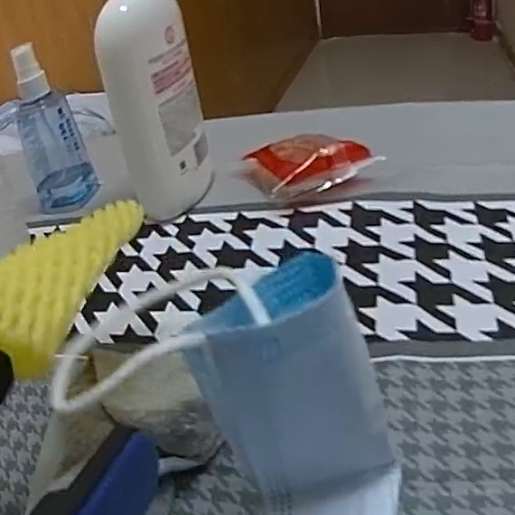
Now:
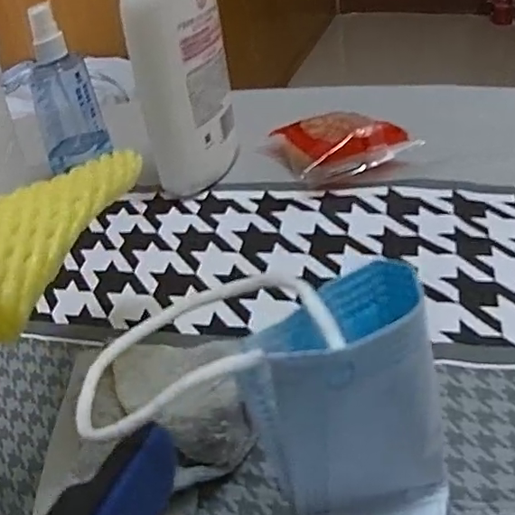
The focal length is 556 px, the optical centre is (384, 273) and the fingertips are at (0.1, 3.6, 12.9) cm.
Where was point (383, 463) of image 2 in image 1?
[331, 442]
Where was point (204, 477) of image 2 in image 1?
[178, 467]
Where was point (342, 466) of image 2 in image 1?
[292, 445]
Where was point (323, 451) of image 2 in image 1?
[271, 429]
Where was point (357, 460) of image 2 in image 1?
[305, 439]
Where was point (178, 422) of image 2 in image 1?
[152, 415]
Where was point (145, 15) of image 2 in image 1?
[117, 53]
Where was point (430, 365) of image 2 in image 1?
[364, 348]
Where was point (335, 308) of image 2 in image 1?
[266, 294]
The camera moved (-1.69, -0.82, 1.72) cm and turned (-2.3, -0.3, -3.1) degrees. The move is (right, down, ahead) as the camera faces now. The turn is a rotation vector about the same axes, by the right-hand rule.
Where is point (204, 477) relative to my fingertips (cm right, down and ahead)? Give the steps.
Same point in image 1: (178, 467)
Lens distortion: noticeable, but triangulation still works here
With the camera's turn undone = (178, 467) rotated by (2.3, 0.3, 3.1) degrees = (174, 431)
Parallax in y = 431 - 477 = -46 px
Pixels from centre = 431 - 273 = 158 px
Depth = (focal length × move down - pixels from centre × move ahead) / parallax = (556 × (-0.82) - 158 × 1.72) / (-46) = (-455.92 - 271.76) / (-46) = -727.68 / (-46) = 15.8 cm
Right of the camera ≈ -5.6 cm
Down from the camera ≈ 6.4 cm
From the fingertips = (right, down, depth) - fingertips = (-5.6, 6.4, 15.8) - (0.1, 3.6, 12.9) = (-5.7, 2.8, 2.9) cm
If I closed now, would that point be between the fingertips? no
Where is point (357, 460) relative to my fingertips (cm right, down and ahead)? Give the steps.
Same point in image 1: (305, 439)
Lens distortion: small
With the camera's turn undone = (305, 439) rotated by (2.3, 0.3, 3.1) degrees = (301, 410)
Parallax in x = 301 - 357 = -56 px
Pixels from centre = 301 - 384 = -83 px
Depth = (focal length × move right - pixels from centre × move ahead) / parallax = (556 × (-1.69) - (-83) × 1.72) / (-56) = (-939.64 - (-142.76)) / (-56) = -796.88 / (-56) = 14.2 cm
Right of the camera ≈ -0.7 cm
Down from the camera ≈ 5.0 cm
From the fingertips = (right, down, depth) - fingertips = (-0.7, 5.0, 14.2) - (0.1, 3.6, 12.9) = (-0.8, 1.4, 1.3) cm
If I closed now, would that point be between the fingertips? maybe
